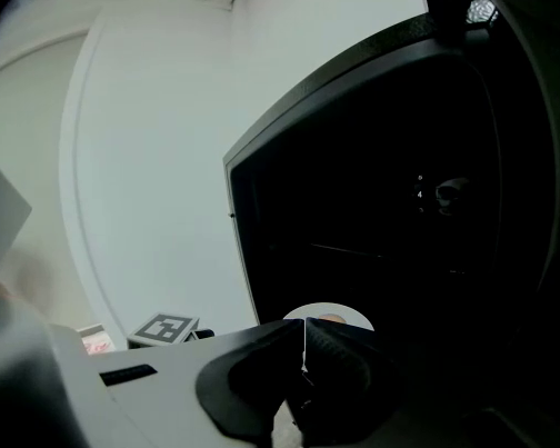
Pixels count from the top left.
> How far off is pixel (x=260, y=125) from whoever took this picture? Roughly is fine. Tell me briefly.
The distance from the camera to pixel (x=260, y=125) is 18 cm.
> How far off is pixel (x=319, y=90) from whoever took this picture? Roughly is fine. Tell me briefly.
The distance from the camera to pixel (x=319, y=90) is 11 cm.
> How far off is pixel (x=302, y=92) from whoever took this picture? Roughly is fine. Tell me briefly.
The distance from the camera to pixel (x=302, y=92) is 12 cm.
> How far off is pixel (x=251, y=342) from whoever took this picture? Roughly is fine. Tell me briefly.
The distance from the camera to pixel (x=251, y=342) is 7 cm.
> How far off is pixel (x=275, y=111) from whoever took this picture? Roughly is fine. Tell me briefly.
The distance from the camera to pixel (x=275, y=111) is 15 cm.
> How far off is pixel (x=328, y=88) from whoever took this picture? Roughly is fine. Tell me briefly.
The distance from the camera to pixel (x=328, y=88) is 10 cm.
